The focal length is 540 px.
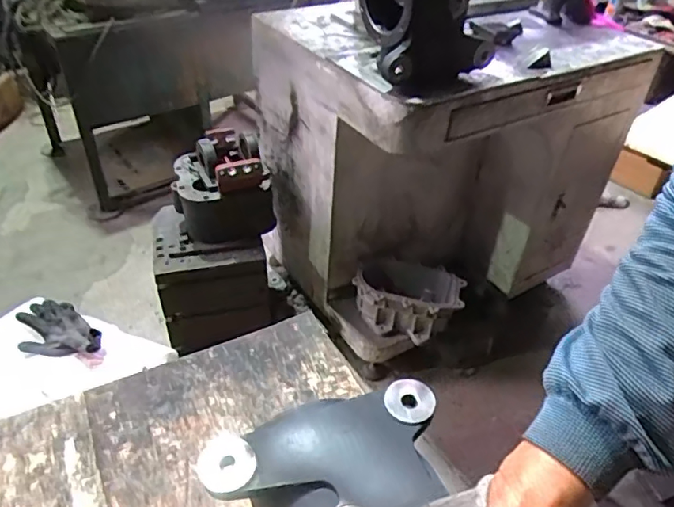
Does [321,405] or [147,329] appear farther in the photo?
[147,329]

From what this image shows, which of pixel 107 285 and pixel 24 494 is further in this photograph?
pixel 107 285

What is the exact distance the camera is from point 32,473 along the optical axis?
68.9 cm

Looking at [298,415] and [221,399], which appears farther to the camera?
[221,399]

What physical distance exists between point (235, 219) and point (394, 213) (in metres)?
0.415

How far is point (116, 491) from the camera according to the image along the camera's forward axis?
2.203 ft

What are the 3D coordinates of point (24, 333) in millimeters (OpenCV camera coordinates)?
(-617, 158, 1064)

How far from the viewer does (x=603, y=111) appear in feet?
4.313

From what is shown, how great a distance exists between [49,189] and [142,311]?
0.960 m

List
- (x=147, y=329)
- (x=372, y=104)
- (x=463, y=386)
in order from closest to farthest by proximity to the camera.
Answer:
(x=372, y=104) < (x=463, y=386) < (x=147, y=329)

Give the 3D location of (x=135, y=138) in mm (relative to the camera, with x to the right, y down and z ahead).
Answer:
(-919, -525, 2460)

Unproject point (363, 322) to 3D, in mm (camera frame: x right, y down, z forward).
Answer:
(72, 185, 1457)

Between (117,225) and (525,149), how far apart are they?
1574 millimetres

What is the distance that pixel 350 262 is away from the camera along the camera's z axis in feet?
4.728

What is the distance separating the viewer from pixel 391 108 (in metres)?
0.991

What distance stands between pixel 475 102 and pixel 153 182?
5.576 ft

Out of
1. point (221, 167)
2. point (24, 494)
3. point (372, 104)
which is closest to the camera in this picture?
point (24, 494)

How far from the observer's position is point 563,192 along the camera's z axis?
144.9 cm

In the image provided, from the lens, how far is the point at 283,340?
88.2cm

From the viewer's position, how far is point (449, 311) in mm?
1374

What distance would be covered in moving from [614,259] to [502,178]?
30.51 inches

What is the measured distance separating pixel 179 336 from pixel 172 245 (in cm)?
24.7

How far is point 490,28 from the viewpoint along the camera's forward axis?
1.307 meters
